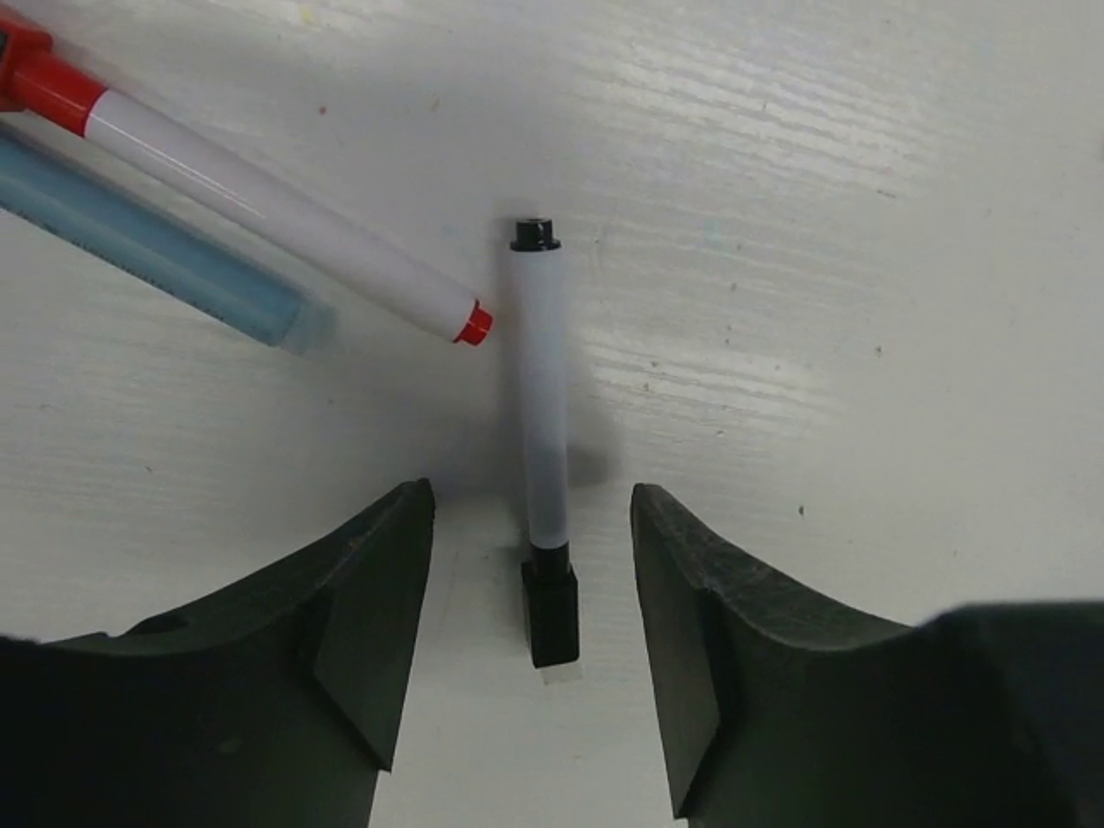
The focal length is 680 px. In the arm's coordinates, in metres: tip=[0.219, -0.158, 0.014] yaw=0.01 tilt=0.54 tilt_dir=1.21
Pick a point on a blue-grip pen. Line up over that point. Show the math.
Blue-grip pen: at (43, 188)
Where the gripper would land: (530, 497)
Offset right in the picture ≈ -0.077 m
Offset up in the picture ≈ 0.067 m
Picture right, in the arm's axes = (cos(yaw), sin(yaw)) = (cos(0.01), sin(0.01)) = (1.000, 0.010)
Picture up, in the arm's axes = (-sin(yaw), cos(yaw)) = (-0.010, 1.000)
Move = offset right × picture right + offset up × picture up = -0.077 × (1.000, 0.010) + 0.067 × (-0.010, 1.000) = (-0.078, 0.066) m
Goal = tip + move = (0.219, -0.158) + (-0.078, 0.066) = (0.141, -0.092) m
Length of the move = √((-0.078)² + 0.066²) = 0.102 m
Already lined up (within 0.02 m)? 0.102 ≥ 0.02, so no
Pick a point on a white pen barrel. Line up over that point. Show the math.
White pen barrel: at (535, 271)
Where the gripper would land: (530, 497)
Offset right in the picture ≈ 0.001 m
Offset up in the picture ≈ 0.050 m
Picture right, in the arm's axes = (cos(yaw), sin(yaw)) = (cos(0.01), sin(0.01)) = (1.000, 0.010)
Picture up, in the arm's axes = (-sin(yaw), cos(yaw)) = (-0.010, 1.000)
Move = offset right × picture right + offset up × picture up = 0.001 × (1.000, 0.010) + 0.050 × (-0.010, 1.000) = (0.001, 0.050) m
Goal = tip + move = (0.219, -0.158) + (0.001, 0.050) = (0.220, -0.108) m
Length of the move = √(0.001² + 0.050²) = 0.050 m
Already lined up (within 0.02 m)? 0.050 ≥ 0.02, so no
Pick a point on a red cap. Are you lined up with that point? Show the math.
Red cap: at (480, 319)
Where the gripper would land: (530, 497)
Offset right in the picture ≈ -0.010 m
Offset up in the picture ≈ 0.041 m
Picture right, in the arm's axes = (cos(yaw), sin(yaw)) = (cos(0.01), sin(0.01)) = (1.000, 0.010)
Picture up, in the arm's axes = (-sin(yaw), cos(yaw)) = (-0.010, 1.000)
Move = offset right × picture right + offset up × picture up = -0.010 × (1.000, 0.010) + 0.041 × (-0.010, 1.000) = (-0.010, 0.041) m
Goal = tip + move = (0.219, -0.158) + (-0.010, 0.041) = (0.209, -0.117) m
Length of the move = √((-0.010)² + 0.041²) = 0.042 m
Lined up (within 0.02 m)? 0.042 ≥ 0.02, so no
